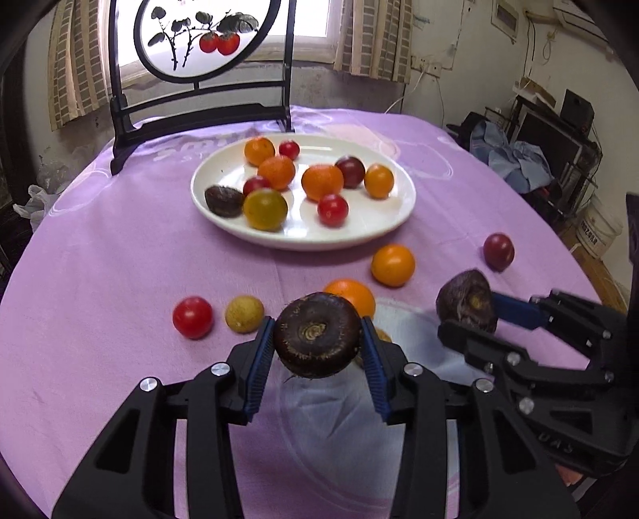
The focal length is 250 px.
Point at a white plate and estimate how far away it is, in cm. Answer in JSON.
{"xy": [371, 218], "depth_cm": 25.4}
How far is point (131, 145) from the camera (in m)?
0.36
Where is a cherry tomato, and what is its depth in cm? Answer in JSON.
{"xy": [194, 312], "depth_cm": 14.8}
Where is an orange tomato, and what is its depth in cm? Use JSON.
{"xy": [356, 292], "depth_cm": 16.0}
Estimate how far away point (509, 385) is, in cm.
7.0
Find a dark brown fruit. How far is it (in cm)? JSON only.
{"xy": [316, 335], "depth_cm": 10.6}
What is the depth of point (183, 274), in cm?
19.2
